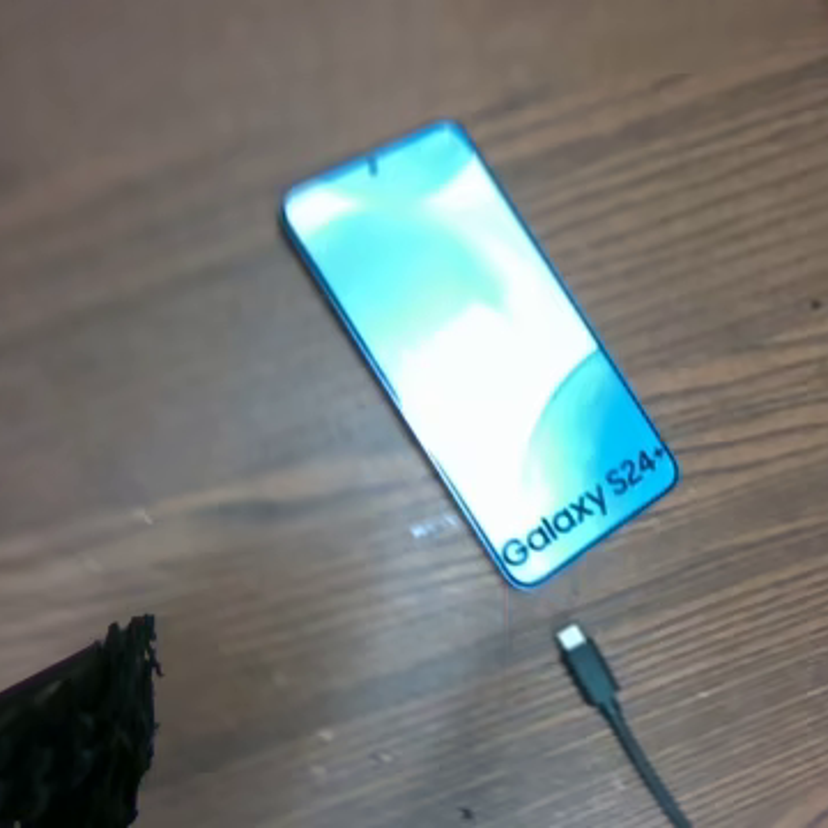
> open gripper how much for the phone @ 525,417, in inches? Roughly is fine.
roughly 3 in
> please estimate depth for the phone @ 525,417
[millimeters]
roughly 260 mm
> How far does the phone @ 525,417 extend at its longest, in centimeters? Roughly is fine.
roughly 16 cm
